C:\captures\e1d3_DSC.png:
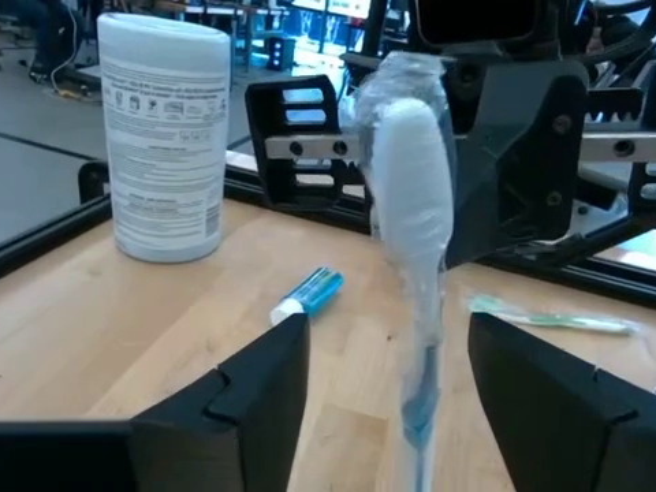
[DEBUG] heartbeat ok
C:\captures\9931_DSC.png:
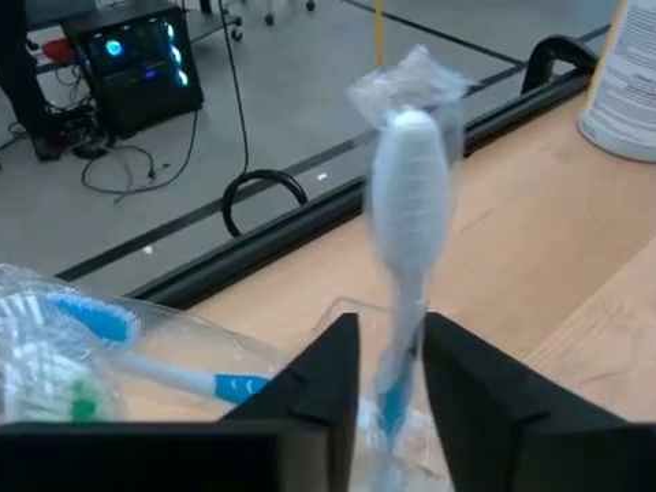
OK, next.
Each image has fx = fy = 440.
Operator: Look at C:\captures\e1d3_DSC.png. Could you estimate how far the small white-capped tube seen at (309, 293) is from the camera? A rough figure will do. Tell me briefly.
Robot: Depth: 0.40 m.
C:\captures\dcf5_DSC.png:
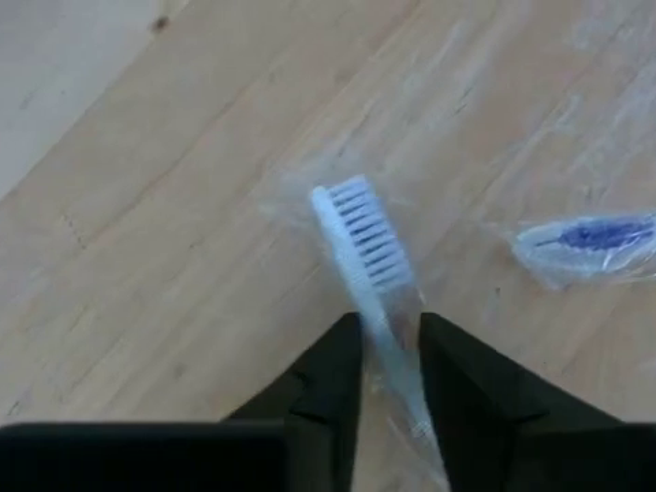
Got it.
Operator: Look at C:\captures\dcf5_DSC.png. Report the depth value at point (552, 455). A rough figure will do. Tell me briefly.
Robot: Maybe 0.05 m.
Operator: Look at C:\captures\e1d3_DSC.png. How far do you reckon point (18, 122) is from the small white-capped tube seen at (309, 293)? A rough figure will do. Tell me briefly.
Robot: ~3.52 m
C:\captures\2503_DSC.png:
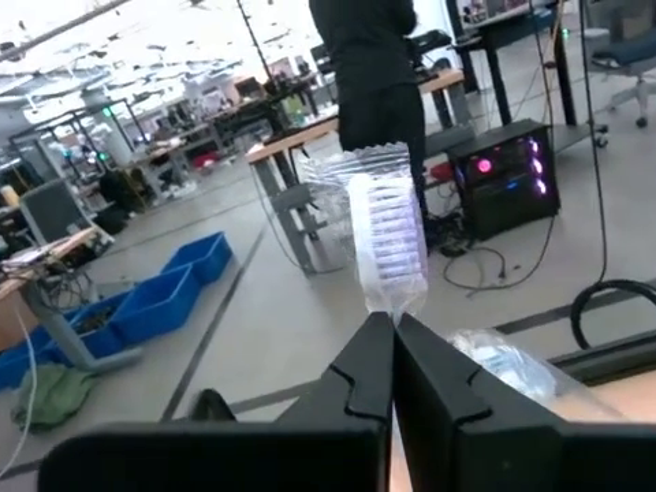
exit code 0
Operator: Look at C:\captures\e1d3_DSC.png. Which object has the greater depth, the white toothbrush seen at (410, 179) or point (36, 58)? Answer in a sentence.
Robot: Point (36, 58) is the farther one.
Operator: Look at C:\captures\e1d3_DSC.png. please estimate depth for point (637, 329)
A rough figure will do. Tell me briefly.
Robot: Roughly 0.46 m from the viewpoint.
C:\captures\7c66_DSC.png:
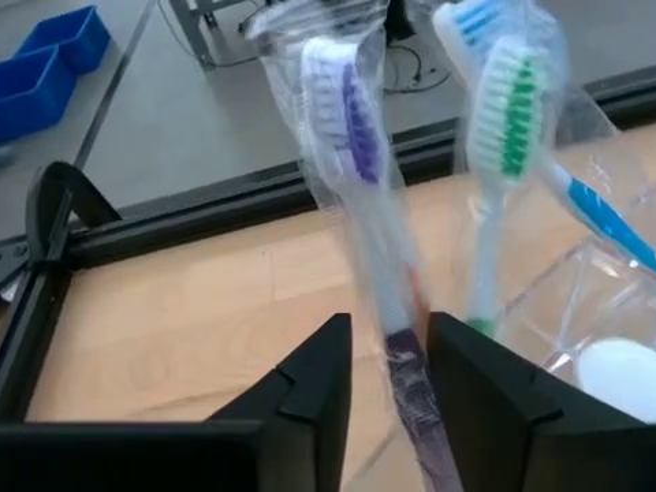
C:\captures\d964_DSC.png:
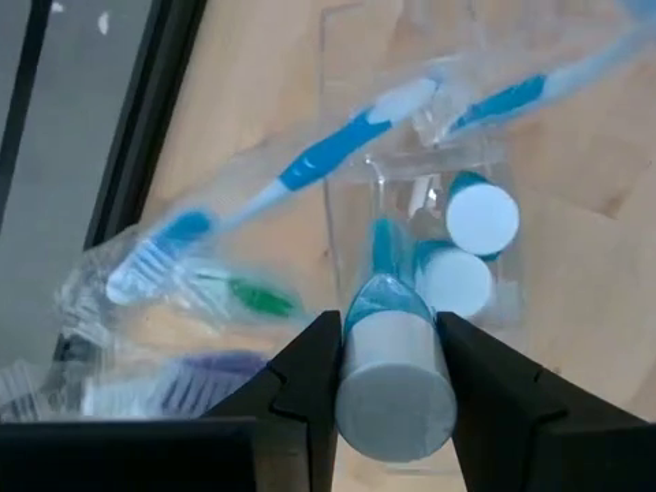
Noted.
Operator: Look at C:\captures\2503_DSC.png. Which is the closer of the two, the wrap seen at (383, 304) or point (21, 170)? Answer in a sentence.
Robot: That would be the wrap seen at (383, 304).
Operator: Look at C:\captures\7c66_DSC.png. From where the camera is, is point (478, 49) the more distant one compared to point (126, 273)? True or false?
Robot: false
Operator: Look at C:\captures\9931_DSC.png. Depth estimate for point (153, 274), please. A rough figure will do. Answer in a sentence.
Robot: I'd say 1.49 m.
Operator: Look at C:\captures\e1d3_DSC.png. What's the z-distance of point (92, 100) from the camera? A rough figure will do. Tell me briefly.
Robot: Approximately 3.80 m.
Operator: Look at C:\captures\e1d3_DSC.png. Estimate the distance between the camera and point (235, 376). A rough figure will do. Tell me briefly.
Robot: About 0.07 m from the camera.
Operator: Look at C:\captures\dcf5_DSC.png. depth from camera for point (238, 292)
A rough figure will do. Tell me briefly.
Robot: Looks like 0.11 m.
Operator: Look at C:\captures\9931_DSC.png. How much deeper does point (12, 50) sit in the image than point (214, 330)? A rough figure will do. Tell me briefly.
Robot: Something like 1.50 m.
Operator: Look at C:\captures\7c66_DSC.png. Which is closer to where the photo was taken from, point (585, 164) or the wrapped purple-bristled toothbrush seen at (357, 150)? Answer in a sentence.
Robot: The wrapped purple-bristled toothbrush seen at (357, 150) is the nearer one.
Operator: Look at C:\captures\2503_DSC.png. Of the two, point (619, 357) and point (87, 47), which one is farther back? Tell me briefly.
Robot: Farther: point (87, 47)
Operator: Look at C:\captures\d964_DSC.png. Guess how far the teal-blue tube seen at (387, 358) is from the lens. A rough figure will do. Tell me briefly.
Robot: Roughly 0.07 m from the viewpoint.
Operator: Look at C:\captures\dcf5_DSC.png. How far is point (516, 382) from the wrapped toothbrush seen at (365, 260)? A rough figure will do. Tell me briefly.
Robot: 0.05 m
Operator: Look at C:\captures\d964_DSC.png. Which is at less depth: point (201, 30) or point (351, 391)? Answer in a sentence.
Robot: Point (351, 391) is closer.
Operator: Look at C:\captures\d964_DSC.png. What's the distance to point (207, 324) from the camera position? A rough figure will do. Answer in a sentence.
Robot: Point (207, 324) sits about 0.28 m away.
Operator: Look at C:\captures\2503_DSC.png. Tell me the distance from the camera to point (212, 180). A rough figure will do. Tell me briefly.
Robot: About 5.78 m.
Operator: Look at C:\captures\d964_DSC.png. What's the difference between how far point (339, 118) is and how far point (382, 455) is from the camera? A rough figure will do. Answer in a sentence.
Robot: It's 0.16 m farther away.
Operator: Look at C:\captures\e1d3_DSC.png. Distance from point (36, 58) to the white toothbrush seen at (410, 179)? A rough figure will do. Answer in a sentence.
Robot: The distance is about 4.72 m.
